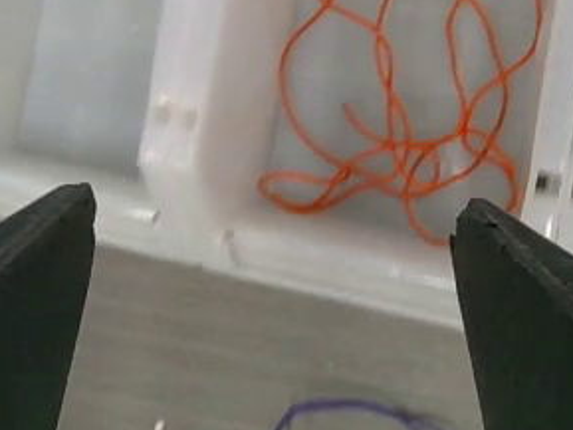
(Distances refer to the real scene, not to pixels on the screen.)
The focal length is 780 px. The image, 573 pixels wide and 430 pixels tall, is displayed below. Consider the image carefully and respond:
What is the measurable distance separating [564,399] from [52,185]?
243mm

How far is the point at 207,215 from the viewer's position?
267 millimetres

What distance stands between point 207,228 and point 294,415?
0.321ft

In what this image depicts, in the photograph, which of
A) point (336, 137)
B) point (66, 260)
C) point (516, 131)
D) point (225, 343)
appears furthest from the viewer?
point (225, 343)

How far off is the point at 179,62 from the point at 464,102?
11.4 cm

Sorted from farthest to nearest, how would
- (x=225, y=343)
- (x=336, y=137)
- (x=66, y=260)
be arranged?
1. (x=225, y=343)
2. (x=336, y=137)
3. (x=66, y=260)

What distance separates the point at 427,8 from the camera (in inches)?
11.67

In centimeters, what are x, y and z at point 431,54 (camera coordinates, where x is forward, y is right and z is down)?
(29.7, 5.6, -6.3)

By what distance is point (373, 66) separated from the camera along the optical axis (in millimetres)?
303

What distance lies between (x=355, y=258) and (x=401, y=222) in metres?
0.042

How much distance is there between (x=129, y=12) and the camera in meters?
0.333

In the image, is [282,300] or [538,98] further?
[282,300]

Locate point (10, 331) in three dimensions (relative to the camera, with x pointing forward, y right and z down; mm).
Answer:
(109, -38, 16)

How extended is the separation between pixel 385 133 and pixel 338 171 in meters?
0.024

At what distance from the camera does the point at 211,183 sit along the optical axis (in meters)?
0.262

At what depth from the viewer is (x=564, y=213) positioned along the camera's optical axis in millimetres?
217

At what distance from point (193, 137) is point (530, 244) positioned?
0.148 m

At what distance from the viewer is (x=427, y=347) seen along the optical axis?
0.310m

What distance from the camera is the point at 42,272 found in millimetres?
122

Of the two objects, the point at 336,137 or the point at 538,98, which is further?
the point at 336,137

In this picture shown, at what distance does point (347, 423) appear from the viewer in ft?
1.053

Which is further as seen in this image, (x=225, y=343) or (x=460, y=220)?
(x=225, y=343)

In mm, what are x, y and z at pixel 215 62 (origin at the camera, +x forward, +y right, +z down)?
(243, -23, -48)
